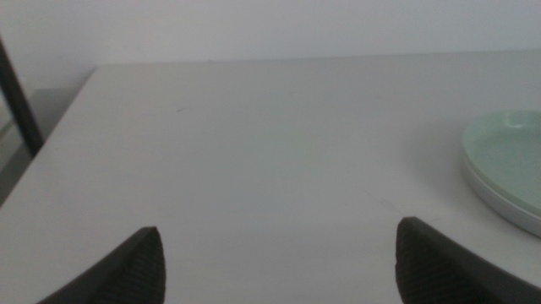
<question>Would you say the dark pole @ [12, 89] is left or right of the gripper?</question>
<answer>Left.</answer>
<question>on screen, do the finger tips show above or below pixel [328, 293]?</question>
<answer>Above.</answer>
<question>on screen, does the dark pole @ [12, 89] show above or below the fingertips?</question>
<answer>Above.</answer>
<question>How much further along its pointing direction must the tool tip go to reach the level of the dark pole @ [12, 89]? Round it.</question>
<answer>28 cm.</answer>
